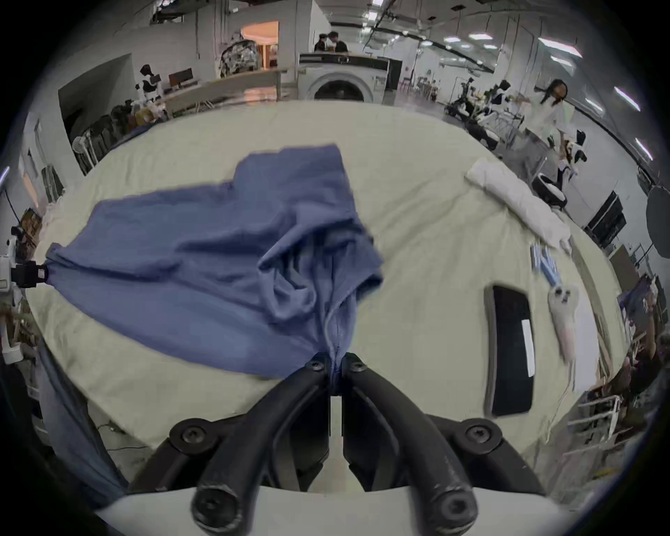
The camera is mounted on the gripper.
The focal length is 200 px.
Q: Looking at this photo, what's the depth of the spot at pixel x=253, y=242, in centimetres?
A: 19.6 cm
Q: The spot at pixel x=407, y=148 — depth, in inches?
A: 15.5 in
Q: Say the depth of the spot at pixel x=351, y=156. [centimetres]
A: 34.2 cm
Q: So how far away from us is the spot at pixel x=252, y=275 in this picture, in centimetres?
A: 17.3 cm
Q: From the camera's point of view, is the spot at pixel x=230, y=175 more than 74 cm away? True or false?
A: False
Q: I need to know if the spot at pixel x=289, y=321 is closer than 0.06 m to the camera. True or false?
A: False
